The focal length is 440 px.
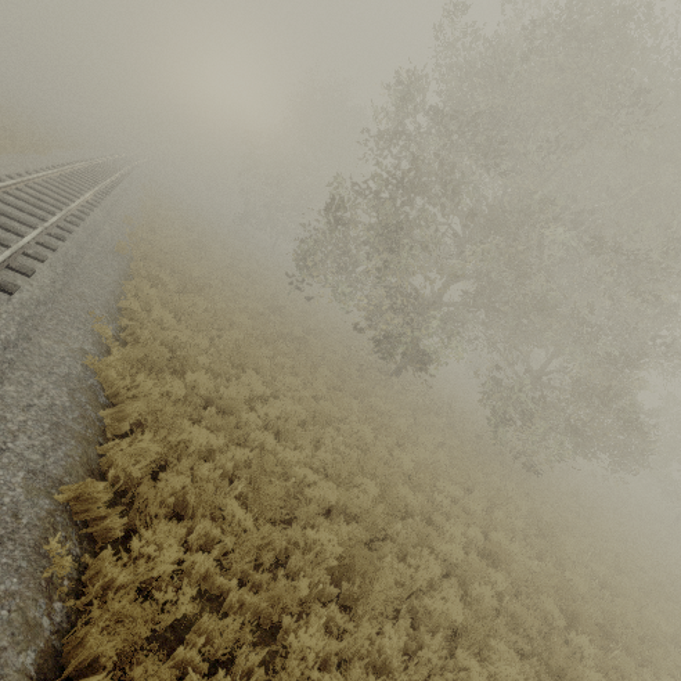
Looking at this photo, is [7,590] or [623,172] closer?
[7,590]

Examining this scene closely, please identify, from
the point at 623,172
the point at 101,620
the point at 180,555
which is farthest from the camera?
the point at 623,172

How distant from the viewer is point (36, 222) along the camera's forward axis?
1241 centimetres

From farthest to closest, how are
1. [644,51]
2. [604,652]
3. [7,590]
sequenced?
[644,51], [604,652], [7,590]

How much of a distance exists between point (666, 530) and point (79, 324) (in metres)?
28.1

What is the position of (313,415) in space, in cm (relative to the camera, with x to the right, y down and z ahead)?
(-62, 180, 1037)

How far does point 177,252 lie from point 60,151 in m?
15.7

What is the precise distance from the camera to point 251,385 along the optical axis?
1034cm

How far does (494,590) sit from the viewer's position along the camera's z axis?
7.53 m

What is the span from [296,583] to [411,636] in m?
1.85

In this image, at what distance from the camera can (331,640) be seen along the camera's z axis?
5024 mm

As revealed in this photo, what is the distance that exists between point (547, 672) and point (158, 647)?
20.5 feet

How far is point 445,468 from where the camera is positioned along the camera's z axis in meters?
13.2

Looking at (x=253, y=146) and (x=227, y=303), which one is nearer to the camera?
(x=227, y=303)

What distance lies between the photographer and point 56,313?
8.44 meters

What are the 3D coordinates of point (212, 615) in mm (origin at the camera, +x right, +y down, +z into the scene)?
(-1419, 3070, 4856)

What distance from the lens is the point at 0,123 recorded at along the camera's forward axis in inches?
1078

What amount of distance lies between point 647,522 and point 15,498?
27.9 meters

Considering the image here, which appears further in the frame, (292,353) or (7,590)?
(292,353)

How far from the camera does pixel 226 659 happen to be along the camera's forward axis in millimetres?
4527

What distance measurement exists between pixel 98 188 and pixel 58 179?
2714 millimetres
